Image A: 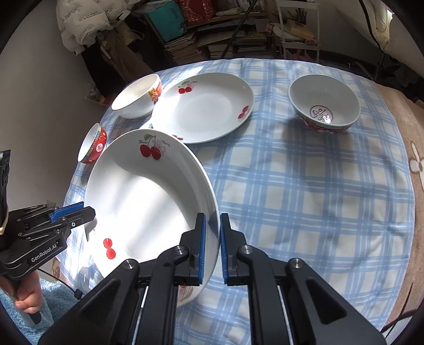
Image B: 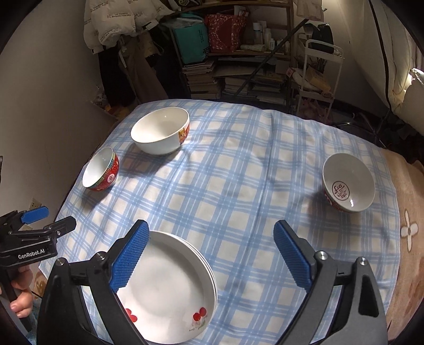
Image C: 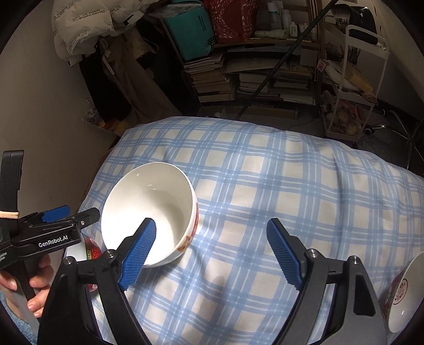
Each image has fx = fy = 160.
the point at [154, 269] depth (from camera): 190 mm.
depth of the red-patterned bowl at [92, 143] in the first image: 302 mm.
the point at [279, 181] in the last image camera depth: 203 mm.
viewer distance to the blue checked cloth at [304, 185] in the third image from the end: 191 mm.
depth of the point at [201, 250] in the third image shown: 189 mm.
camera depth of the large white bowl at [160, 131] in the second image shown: 389 mm.
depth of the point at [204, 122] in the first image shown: 283 mm.
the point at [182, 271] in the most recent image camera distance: 182 mm.
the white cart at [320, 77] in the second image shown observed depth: 579 mm.
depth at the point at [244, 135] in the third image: 266 mm.
